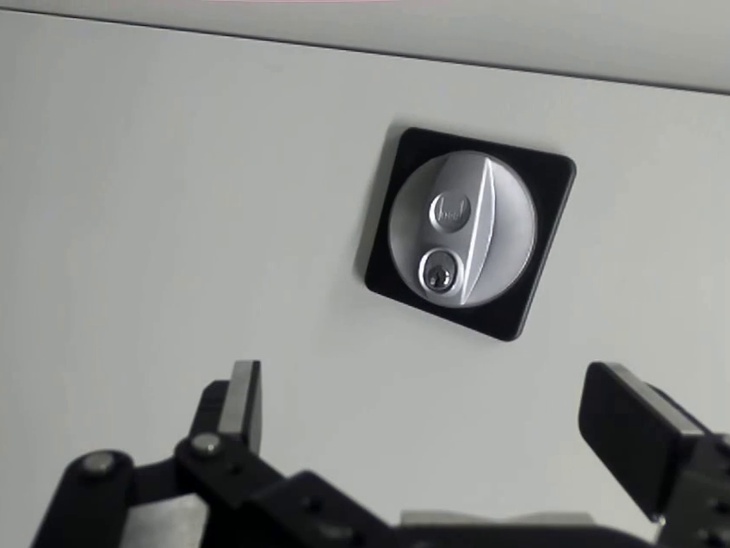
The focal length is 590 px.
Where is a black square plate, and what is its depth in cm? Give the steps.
Location: (540, 186)
Edge pixels: (432, 314), (491, 141)
Size in pixels = √((491 − 432)² + (314 − 141)²) = 183 px
Real size ≈ 9.1 cm
Depth = focal length × real size / size in pixels = 590 × 9.1 / 183 = 29.3 cm
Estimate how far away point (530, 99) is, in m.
0.282
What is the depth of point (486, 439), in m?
0.301
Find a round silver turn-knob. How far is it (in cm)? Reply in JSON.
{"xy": [461, 228], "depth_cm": 28.7}
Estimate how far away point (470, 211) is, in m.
0.285
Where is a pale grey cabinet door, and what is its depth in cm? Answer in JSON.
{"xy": [105, 216], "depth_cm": 46.4}
